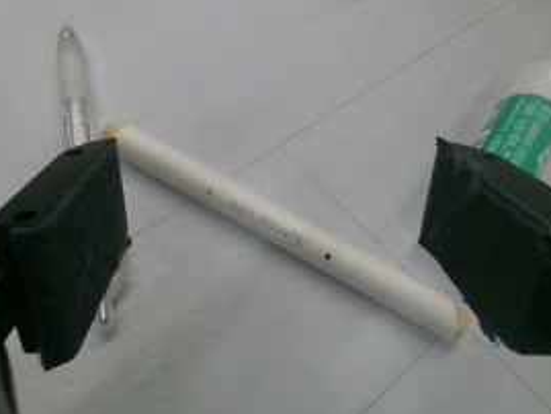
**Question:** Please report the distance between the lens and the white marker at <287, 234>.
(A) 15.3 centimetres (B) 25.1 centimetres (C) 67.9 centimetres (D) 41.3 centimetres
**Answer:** (A) 15.3 centimetres

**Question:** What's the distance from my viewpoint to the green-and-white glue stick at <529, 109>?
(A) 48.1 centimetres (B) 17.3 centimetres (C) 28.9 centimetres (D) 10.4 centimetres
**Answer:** (B) 17.3 centimetres

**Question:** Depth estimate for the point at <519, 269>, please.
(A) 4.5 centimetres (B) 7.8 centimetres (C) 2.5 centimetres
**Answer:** (B) 7.8 centimetres

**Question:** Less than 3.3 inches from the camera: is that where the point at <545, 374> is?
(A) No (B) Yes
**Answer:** (A) No

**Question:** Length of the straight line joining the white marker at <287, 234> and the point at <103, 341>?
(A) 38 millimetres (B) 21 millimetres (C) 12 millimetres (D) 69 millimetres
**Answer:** (D) 69 millimetres

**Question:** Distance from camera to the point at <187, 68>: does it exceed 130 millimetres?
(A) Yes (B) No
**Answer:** (A) Yes

